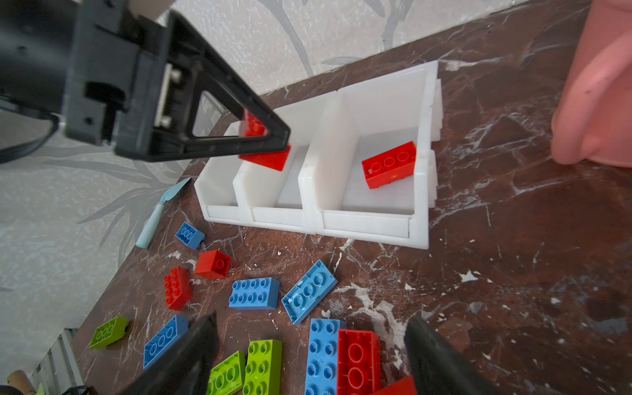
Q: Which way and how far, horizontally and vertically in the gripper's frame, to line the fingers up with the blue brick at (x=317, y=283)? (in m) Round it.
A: Right: 0.01 m and down: 0.11 m
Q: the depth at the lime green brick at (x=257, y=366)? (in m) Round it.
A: 0.23 m
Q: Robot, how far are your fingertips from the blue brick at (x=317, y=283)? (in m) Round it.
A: 0.17 m
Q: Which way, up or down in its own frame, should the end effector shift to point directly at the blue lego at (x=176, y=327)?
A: Down
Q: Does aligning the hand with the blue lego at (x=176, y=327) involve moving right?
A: No
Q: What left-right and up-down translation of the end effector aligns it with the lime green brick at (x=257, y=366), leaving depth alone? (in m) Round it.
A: Left: 0.05 m and down: 0.16 m
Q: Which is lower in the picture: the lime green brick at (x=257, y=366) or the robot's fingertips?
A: The lime green brick at (x=257, y=366)
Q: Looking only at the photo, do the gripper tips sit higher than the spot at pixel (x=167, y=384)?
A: Yes
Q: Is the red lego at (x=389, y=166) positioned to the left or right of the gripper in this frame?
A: Right
